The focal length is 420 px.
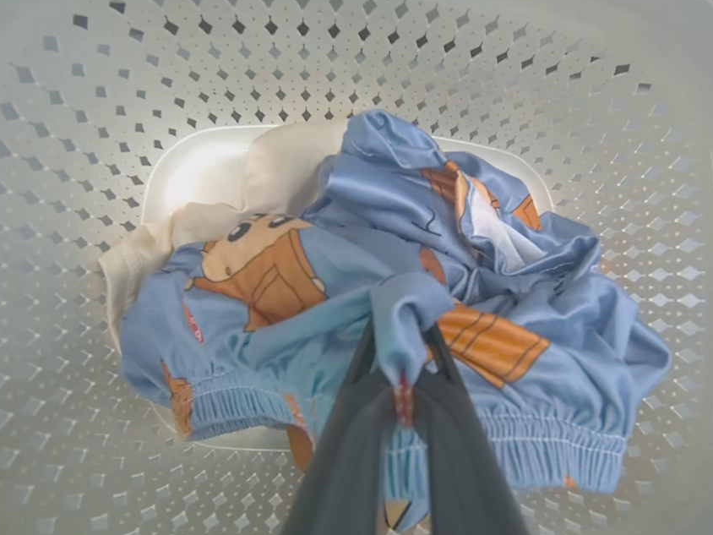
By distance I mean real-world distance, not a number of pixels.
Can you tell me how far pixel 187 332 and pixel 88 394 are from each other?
5.3cm

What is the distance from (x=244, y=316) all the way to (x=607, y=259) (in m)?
0.17

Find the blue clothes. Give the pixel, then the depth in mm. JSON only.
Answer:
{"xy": [534, 287], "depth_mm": 143}

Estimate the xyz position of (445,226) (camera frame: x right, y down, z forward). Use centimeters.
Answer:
(3.2, -1.5, 14.6)

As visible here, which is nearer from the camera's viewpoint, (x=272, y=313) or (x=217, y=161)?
(x=272, y=313)

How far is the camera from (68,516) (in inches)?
5.27

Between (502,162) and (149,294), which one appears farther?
(502,162)

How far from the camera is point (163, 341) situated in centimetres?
14.8

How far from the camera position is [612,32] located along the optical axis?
138mm

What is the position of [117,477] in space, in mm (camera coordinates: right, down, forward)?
(-86, 76, 160)

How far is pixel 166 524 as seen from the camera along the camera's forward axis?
0.504 ft

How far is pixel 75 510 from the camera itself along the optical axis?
0.451 feet

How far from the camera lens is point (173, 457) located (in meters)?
0.18

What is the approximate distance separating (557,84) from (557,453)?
0.15 metres

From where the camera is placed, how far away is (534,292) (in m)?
0.14

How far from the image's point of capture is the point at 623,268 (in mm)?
186
